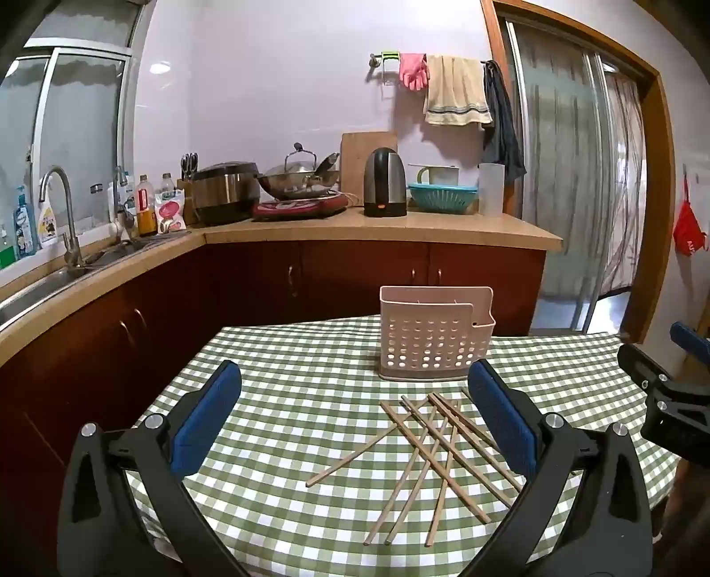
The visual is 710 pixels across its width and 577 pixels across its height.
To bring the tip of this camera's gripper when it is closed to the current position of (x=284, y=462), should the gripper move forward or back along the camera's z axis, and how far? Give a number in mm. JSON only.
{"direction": "forward", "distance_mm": 153}

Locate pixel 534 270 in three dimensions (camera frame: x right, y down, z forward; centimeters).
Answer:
(52.9, -4.6, 68.2)

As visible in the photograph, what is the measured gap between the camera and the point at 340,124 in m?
1.117

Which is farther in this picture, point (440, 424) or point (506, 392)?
point (440, 424)

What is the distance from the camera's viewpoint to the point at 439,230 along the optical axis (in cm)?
67.8

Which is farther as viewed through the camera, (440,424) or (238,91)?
(238,91)

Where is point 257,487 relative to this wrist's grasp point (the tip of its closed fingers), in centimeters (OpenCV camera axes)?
(-11.5, 20.2, 11.4)

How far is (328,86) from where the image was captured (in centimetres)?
105.0

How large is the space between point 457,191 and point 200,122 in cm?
143.3

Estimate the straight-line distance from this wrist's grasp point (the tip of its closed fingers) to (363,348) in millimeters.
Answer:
403

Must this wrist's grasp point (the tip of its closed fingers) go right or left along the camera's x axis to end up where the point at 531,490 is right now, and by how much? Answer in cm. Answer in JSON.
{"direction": "right", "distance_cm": 4.4}

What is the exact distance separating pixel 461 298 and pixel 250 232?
628 millimetres

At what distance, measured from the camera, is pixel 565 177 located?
3.910ft

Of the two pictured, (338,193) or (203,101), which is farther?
(203,101)

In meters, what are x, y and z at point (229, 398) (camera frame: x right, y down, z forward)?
(-0.051, 0.046, 0.097)

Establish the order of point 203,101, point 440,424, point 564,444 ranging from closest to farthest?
point 564,444, point 440,424, point 203,101

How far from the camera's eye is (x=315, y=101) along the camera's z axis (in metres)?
1.088

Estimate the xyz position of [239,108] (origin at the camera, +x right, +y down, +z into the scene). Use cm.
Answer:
(-61.3, -94.5, 114.0)

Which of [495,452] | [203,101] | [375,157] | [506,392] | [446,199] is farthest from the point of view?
[203,101]

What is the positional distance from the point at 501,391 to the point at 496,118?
124.5 cm

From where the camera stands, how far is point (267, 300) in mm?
867

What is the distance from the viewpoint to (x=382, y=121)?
3.564 ft

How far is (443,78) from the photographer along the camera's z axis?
0.886m

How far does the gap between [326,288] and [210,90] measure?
138.3cm

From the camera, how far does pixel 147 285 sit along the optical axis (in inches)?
22.97

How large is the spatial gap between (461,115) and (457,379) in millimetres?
1051

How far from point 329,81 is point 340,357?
123.8 centimetres
